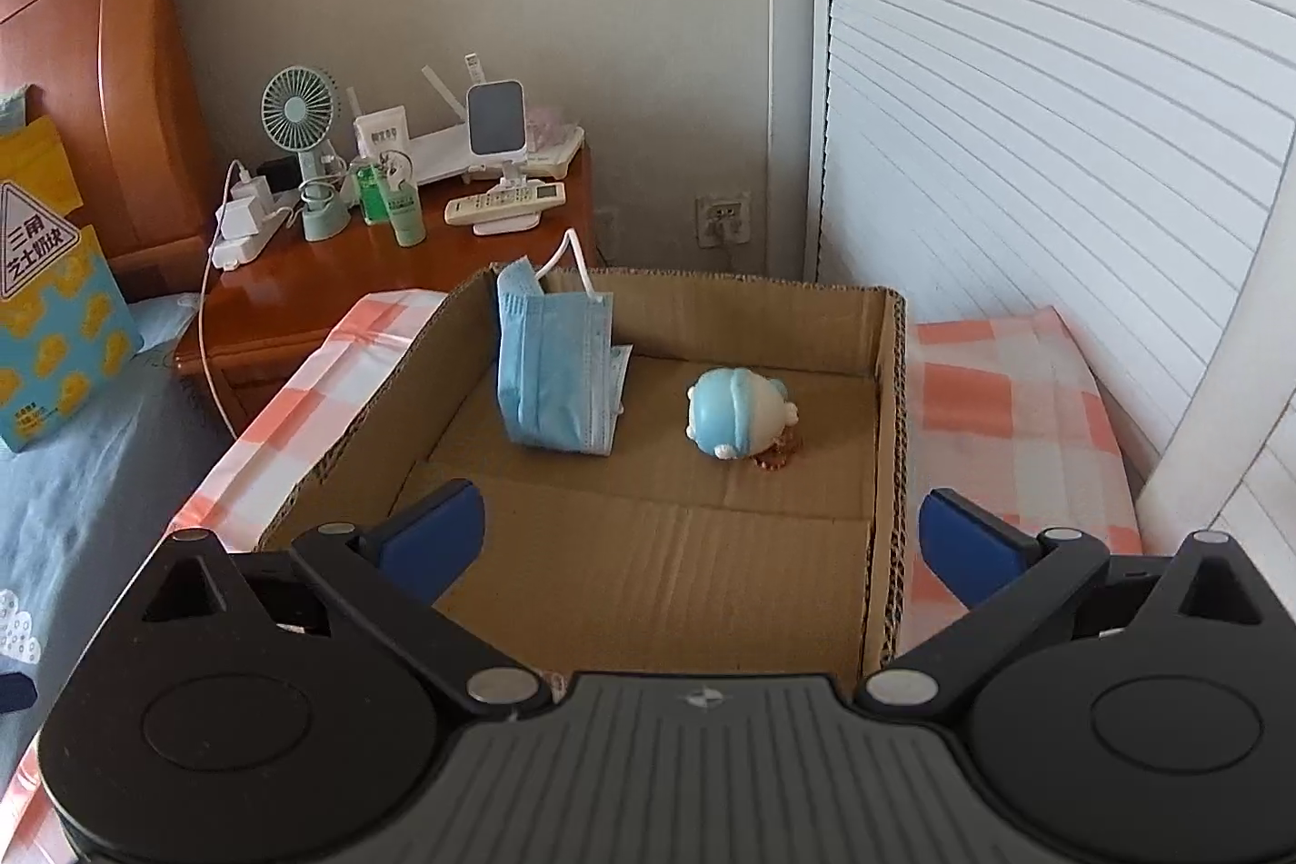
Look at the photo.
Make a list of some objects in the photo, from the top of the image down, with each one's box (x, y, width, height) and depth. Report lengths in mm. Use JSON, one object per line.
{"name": "green portable fan", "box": [261, 66, 88, 176], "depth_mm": 650}
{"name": "brown wooden nightstand", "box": [174, 147, 423, 284], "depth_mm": 603}
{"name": "green bottle", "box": [378, 151, 49, 97], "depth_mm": 652}
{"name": "white smartwatch stand", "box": [472, 157, 69, 79], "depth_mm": 752}
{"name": "green bottle", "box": [350, 157, 40, 68], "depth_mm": 720}
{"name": "white remote control", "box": [444, 182, 121, 43], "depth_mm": 709}
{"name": "white power strip", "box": [211, 190, 87, 82], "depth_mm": 673}
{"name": "white wall socket", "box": [695, 193, 56, 55], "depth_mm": 1063}
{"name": "blue face mask", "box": [497, 229, 134, 226], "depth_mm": 340}
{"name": "cardboard box", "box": [263, 269, 644, 419], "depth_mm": 302}
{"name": "blue and white toy", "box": [686, 368, 112, 92], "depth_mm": 325}

